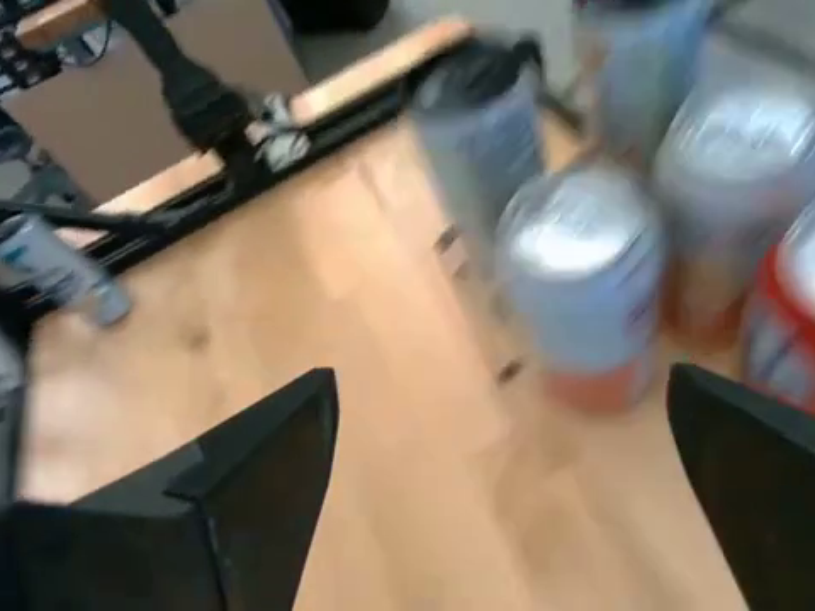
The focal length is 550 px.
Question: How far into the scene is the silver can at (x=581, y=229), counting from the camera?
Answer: Measured from the camera, the silver can at (x=581, y=229) is 20.6 centimetres away.

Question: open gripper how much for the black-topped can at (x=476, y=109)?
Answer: The width of the black-topped can at (x=476, y=109) is 5.0 centimetres.

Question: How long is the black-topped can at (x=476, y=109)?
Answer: The object referred to as the black-topped can at (x=476, y=109) is roughly 12.0 centimetres long.

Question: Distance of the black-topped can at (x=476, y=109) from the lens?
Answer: By my estimate, the black-topped can at (x=476, y=109) is 21.3 centimetres from the camera.

